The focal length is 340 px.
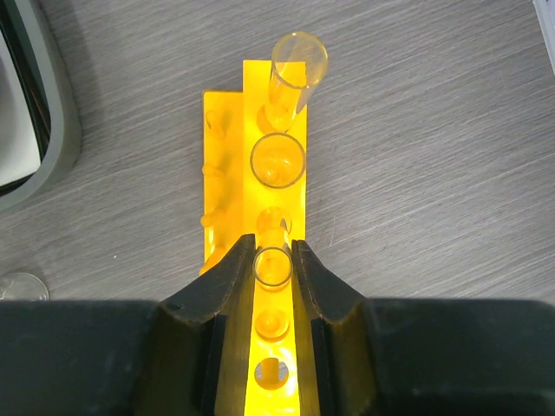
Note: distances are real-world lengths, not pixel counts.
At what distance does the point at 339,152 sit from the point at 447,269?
147 millimetres

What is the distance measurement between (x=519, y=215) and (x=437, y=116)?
4.74 inches

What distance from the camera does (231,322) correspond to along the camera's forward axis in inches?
2.57

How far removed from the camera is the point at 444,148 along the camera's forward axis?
30.2cm

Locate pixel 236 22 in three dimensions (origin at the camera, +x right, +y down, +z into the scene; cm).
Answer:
(-3.6, -15.7, 28.5)

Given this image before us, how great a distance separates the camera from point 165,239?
29.5cm

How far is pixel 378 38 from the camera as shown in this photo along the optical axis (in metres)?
0.292

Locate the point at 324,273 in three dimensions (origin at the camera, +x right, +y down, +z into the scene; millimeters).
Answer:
(14, 20, 101)

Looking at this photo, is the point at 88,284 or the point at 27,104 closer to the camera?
the point at 27,104

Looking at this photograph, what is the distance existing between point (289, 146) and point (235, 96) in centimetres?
12.2

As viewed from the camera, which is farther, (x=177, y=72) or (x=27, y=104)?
(x=177, y=72)

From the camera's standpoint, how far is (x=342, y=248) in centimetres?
30.3

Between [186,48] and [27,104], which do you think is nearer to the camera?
[27,104]

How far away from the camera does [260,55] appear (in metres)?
0.288

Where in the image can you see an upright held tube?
[272, 270]

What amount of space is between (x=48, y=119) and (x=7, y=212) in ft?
0.325

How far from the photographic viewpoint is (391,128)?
0.299 metres

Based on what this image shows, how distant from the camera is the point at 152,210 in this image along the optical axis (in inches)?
11.51
